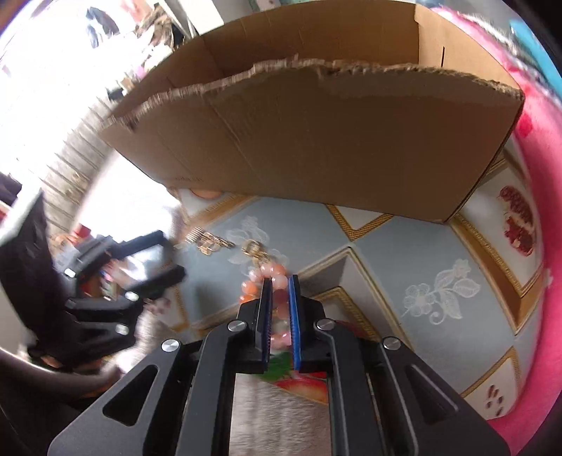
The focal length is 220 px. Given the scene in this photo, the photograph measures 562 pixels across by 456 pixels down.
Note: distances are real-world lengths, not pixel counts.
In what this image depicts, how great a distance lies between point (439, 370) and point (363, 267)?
91 millimetres

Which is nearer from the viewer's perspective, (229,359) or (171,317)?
(229,359)

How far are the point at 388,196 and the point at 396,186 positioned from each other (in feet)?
0.041

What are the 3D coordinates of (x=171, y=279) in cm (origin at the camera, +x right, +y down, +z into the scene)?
(-8.1, 3.6, 14.7)

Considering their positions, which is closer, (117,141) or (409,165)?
(409,165)

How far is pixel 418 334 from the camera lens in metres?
0.101

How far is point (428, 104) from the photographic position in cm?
5.3

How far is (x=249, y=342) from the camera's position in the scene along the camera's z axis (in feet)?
0.252

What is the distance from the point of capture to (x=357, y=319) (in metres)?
0.118

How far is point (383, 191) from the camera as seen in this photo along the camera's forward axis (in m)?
0.115

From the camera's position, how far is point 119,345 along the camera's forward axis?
94mm

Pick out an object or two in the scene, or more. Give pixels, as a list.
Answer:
- bead bracelet [270, 272]

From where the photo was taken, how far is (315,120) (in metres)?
0.082

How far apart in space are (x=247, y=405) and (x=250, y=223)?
143 mm

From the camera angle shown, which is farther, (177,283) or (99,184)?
(99,184)

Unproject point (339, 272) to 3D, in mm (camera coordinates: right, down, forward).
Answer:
(39, 26, 134)

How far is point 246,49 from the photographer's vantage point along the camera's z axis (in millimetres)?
219

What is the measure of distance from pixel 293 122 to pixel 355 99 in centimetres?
3.1
